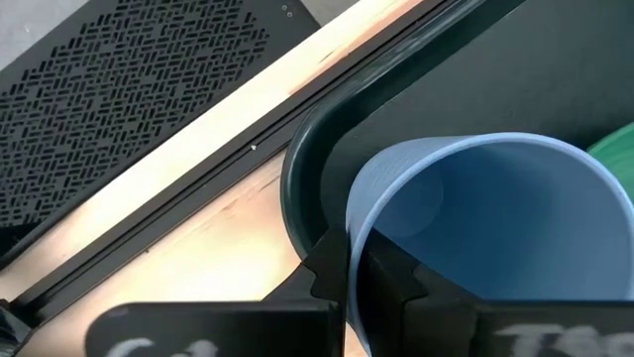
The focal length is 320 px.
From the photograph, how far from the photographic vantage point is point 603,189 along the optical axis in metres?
0.09

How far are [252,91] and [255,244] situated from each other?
9.4cm

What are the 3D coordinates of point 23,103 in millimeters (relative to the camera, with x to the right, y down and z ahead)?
(-458, -121, 491)

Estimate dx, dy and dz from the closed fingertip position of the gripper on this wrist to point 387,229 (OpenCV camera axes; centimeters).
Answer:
(2.8, 0.8, 7.3)

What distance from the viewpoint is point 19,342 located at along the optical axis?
17.9cm

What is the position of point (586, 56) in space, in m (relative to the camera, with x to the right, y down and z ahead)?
(0.167, -0.079, 0.198)

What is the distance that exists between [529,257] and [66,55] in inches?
25.11

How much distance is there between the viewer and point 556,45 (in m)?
0.20

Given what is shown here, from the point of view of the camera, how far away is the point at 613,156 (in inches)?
6.92

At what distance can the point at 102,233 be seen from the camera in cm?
18.9

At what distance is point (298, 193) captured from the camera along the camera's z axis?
18.0 centimetres

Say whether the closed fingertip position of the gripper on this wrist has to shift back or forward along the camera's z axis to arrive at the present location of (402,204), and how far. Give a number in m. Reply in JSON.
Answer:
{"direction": "forward", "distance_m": 0.071}

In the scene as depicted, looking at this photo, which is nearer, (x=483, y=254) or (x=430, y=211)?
(x=483, y=254)

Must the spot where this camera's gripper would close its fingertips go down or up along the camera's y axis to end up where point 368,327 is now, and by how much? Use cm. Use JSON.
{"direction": "down", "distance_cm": 1.9}

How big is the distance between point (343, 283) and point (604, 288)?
8.4cm

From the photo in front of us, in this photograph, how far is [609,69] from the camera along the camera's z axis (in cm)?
19.8

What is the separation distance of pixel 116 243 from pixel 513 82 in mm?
259

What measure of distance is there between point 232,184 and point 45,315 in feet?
0.45

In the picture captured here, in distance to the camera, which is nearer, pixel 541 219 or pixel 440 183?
pixel 541 219

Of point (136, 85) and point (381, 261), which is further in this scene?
point (136, 85)

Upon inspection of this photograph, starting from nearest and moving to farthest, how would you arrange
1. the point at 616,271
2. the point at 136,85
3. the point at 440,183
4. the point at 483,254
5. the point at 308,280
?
1. the point at 308,280
2. the point at 616,271
3. the point at 483,254
4. the point at 440,183
5. the point at 136,85

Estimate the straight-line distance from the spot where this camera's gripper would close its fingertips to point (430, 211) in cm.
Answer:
8.8

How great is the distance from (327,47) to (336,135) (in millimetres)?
52

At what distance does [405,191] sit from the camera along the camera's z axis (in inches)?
7.10

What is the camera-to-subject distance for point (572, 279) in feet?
0.33

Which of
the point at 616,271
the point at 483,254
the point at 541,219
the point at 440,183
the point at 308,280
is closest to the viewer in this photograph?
the point at 308,280

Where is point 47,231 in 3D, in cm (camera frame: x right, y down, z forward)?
(-16.8, 3.0, 19.5)
